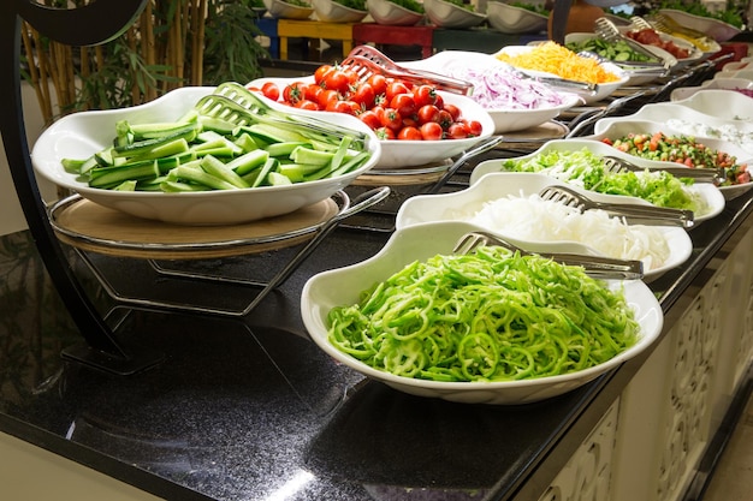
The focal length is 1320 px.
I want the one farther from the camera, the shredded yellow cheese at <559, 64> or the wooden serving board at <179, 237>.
The shredded yellow cheese
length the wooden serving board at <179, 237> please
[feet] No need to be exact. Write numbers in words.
One foot
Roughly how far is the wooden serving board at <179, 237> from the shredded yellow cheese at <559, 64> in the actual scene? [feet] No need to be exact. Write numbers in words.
Five feet
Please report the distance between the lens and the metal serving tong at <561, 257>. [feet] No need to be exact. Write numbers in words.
Four feet
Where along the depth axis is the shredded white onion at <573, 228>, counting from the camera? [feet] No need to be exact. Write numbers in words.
Five feet
